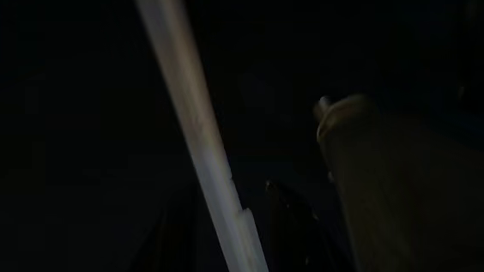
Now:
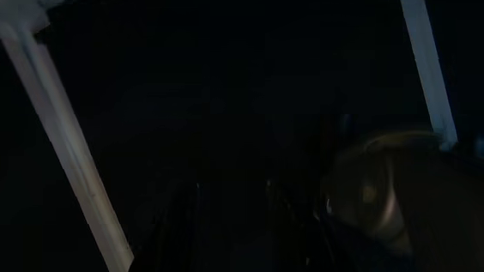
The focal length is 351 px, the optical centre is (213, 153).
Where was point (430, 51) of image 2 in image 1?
out of view
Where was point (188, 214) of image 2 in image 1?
on the gripper
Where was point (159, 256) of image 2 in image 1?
on the gripper
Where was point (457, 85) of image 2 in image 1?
out of view
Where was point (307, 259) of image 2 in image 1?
on the gripper
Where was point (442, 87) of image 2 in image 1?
out of view
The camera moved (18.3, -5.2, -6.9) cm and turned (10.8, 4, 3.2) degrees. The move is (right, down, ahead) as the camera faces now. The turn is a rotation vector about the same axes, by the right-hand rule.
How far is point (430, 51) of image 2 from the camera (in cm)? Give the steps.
Match in image 1: out of view, so can't triangulate
Depth by eye ≈ 56.2 cm
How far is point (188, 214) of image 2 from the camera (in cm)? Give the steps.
Match in image 1: it moves with the camera, so can't triangulate
Depth by eye ≈ 8.6 cm
